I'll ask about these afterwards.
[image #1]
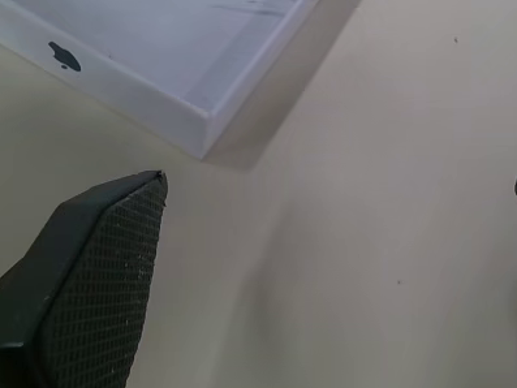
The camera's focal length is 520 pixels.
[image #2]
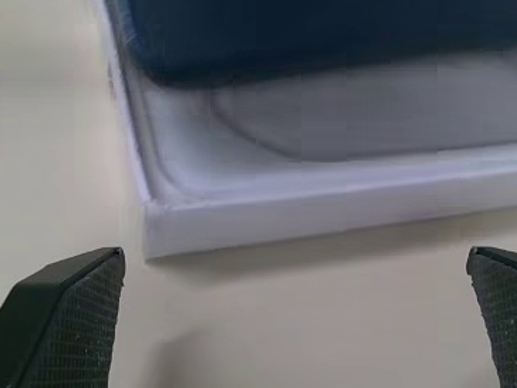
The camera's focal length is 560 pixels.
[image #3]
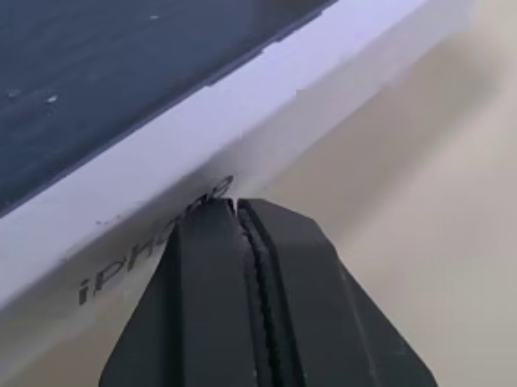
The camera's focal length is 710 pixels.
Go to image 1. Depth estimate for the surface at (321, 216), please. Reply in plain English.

Around 176mm.

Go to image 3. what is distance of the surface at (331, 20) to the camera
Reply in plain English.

108mm or so.

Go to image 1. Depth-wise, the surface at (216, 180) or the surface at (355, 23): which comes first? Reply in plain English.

The surface at (216, 180) is nearer the lens.

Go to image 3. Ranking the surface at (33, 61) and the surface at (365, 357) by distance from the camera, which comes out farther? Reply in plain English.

the surface at (33, 61)

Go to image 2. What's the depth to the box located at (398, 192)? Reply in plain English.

Its depth is about 147mm.

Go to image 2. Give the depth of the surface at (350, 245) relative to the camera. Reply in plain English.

Close to 154mm.

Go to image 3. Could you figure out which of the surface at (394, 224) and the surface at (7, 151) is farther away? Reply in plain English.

The surface at (394, 224), by depth.

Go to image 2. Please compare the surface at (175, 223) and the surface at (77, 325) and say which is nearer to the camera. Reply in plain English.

The surface at (77, 325).

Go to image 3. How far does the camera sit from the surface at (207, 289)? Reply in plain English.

That's 73mm.

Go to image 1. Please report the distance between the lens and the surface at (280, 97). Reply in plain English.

Depth: 193mm.

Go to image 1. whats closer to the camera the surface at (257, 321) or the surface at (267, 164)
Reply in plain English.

The nearer one is the surface at (257, 321).

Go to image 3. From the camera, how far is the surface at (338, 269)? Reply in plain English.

Close to 77mm.

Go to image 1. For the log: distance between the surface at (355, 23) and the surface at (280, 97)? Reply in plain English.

It comes to 55mm.

